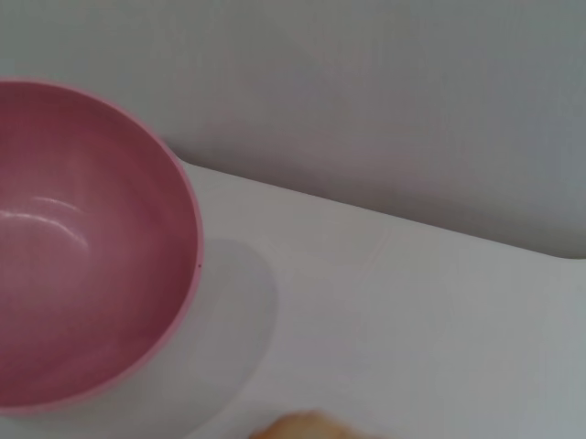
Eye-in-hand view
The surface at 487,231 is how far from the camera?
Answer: I'd estimate 44.1 cm.
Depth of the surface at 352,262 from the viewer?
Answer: 40.5 cm or so.
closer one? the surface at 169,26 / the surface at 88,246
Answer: It's the surface at 88,246.
